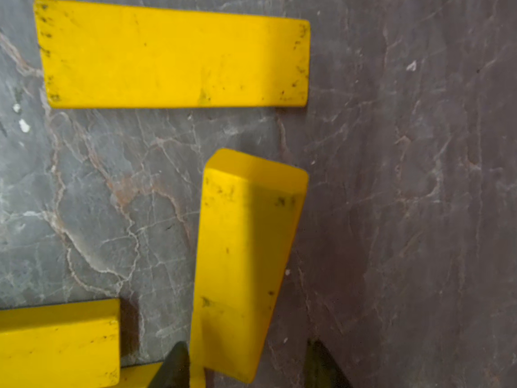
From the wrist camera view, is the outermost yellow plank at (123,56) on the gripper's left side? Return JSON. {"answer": true}
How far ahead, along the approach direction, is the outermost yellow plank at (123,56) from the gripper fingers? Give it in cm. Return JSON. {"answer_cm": 4.2}
